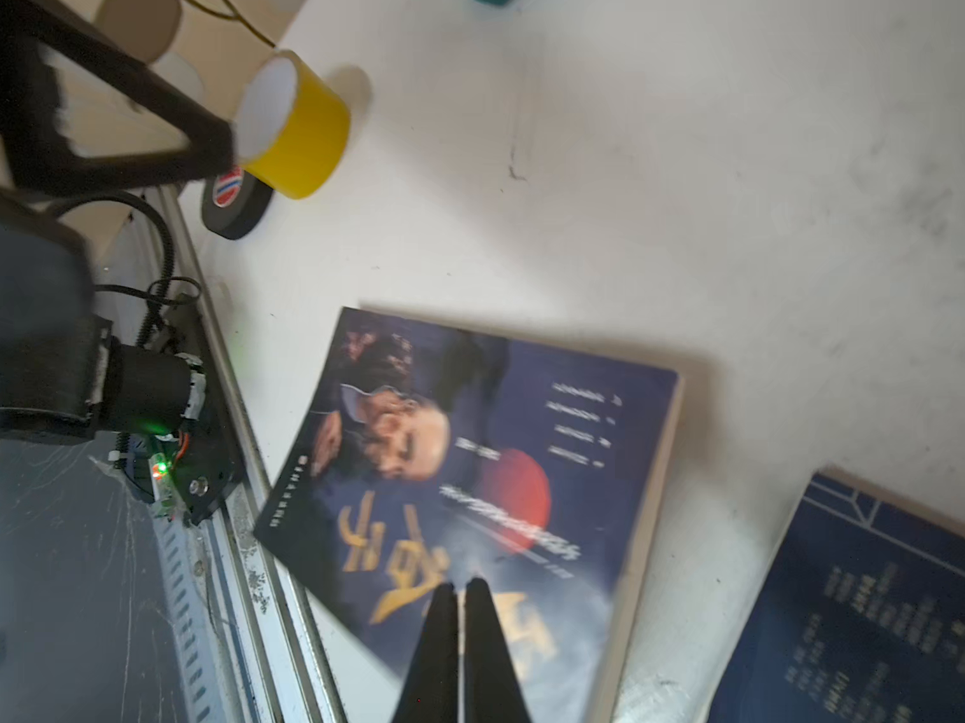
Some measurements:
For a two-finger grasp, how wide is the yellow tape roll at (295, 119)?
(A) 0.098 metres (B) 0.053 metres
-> A
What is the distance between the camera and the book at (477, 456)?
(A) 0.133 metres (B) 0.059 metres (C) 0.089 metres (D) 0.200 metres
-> D
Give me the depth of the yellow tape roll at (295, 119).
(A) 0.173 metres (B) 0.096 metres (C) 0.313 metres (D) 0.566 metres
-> C
